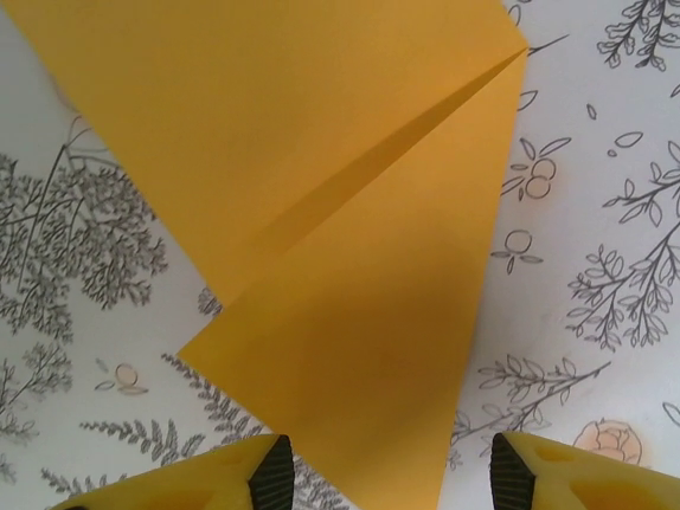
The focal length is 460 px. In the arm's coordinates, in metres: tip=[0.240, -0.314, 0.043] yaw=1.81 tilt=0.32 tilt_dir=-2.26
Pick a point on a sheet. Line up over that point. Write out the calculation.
Sheet: pixel (637, 83)
Going straight down, the gripper lands at: (409, 401)
Error right in the picture ≈ 0.048 m
Error up in the picture ≈ 0.074 m
Picture right, in the arm's axes = (cos(yaw), sin(yaw)) = (cos(1.81), sin(1.81)) = (-0.237, 0.972)
Picture up, in the arm's axes = (-sin(yaw), cos(yaw)) = (-0.972, -0.237)
Move = error right * picture right + error up * picture up = 0.048 * (-0.237, 0.972) + 0.074 * (-0.972, -0.237) = (-0.083, 0.029) m
New position = tip + move = (0.240, -0.314) + (-0.083, 0.029) = (0.157, -0.285) m
Length of the move = sqrt((-0.083)^2 + 0.029^2) = 0.088 m
Lined up already (within 0.02 m)? 0.088 >= 0.02, so no
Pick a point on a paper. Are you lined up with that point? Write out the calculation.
Paper: pixel (333, 135)
Going straight down, the gripper lands at: (409, 401)
Error right in the picture ≈ -0.018 m
Error up in the picture ≈ 0.066 m
Picture right, in the arm's axes = (cos(yaw), sin(yaw)) = (cos(1.81), sin(1.81)) = (-0.237, 0.972)
Picture up, in the arm's axes = (-sin(yaw), cos(yaw)) = (-0.972, -0.237)
Move = error right * picture right + error up * picture up = -0.018 * (-0.237, 0.972) + 0.066 * (-0.972, -0.237) = (-0.060, -0.033) m
New position = tip + move = (0.240, -0.314) + (-0.060, -0.033) = (0.180, -0.347) m
Length of the move = sqrt((-0.060)^2 + (-0.033)^2) = 0.068 m
Lined up (within 0.02 m)? 0.068 >= 0.02, so no
